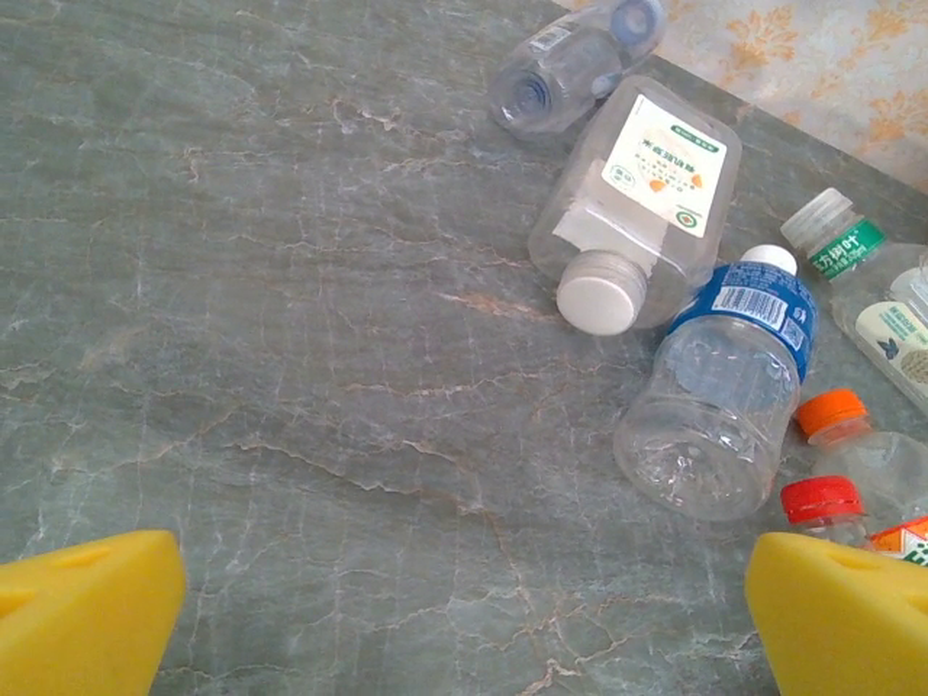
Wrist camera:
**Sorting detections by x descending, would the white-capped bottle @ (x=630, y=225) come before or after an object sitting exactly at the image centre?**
before

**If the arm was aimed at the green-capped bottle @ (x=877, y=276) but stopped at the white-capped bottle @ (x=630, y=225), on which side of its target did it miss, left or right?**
left

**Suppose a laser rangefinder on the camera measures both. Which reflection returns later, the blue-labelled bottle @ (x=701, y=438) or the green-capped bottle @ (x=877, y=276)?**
the green-capped bottle

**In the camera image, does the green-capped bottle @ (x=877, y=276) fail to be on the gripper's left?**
yes

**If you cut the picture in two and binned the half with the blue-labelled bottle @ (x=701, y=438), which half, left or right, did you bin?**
right

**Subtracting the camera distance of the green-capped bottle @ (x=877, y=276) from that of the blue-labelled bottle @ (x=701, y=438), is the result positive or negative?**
negative

